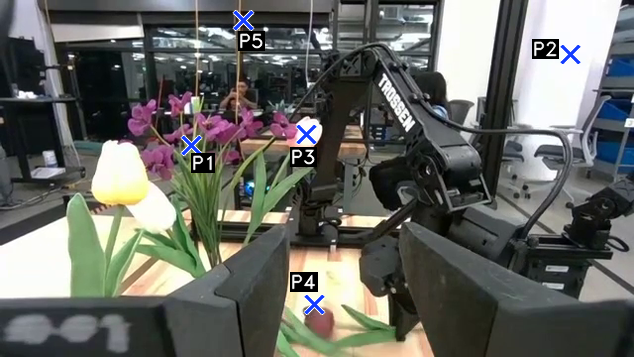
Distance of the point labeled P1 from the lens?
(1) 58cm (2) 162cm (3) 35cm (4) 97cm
(3)
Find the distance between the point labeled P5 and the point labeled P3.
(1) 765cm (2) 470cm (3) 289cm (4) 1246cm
(2)
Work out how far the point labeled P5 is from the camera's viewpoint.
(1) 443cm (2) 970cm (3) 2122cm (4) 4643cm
(1)
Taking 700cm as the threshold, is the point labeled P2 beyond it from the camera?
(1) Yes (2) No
(2)
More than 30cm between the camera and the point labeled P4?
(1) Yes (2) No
(1)
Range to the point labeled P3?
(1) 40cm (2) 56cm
(1)
